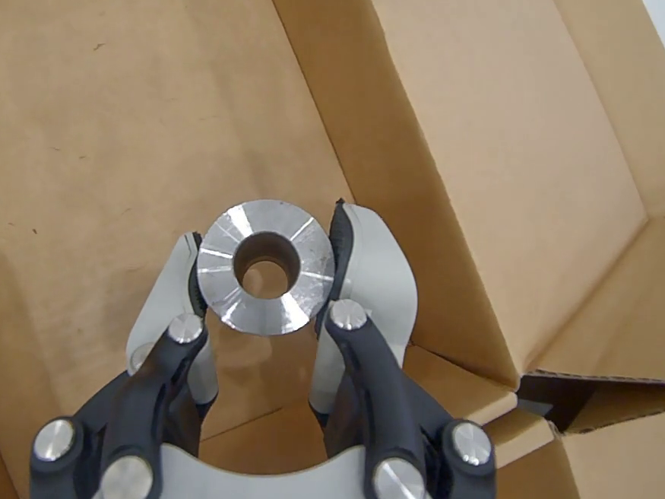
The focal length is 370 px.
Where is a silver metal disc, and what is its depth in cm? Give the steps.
Position in the image: (277, 231)
Endpoints: (265, 200), (265, 335)
Span in pixels = 335 - 200 = 135 px
Physical span ≈ 4.0 cm
Distance from the camera = focal length × physical span / span in pixels = 370 × 4.0 / 135 = 11.0 cm
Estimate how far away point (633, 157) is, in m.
0.226
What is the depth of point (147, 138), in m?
0.179
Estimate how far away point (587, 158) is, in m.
0.189
